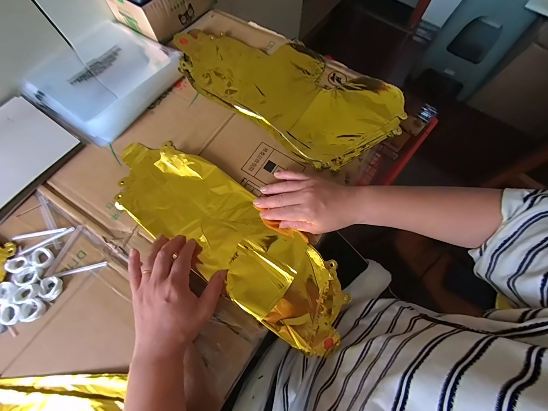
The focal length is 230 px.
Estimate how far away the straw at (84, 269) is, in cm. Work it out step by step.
Opposite edges: (54, 276), (108, 263)
True span: about 7.9 cm
Apparent span = sqrt((108 - 54)^2 + (276 - 263)^2) = 56 px
Depth = focal length * true span / apparent span = 230 * 7.9 / 56 = 32.4 cm
